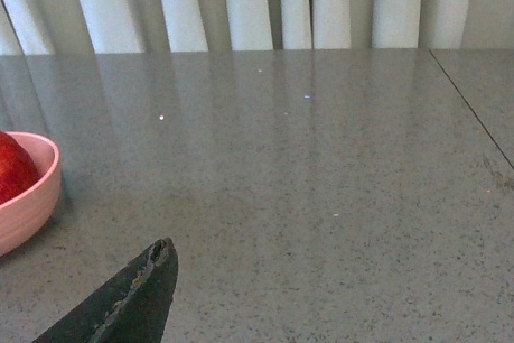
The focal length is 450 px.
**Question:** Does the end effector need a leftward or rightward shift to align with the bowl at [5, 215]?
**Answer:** Left

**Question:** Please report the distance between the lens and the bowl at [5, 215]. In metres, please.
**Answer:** Approx. 0.286 meters

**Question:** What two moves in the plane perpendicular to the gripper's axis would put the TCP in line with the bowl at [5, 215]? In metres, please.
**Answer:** Left 0.204 meters, down 0.112 meters

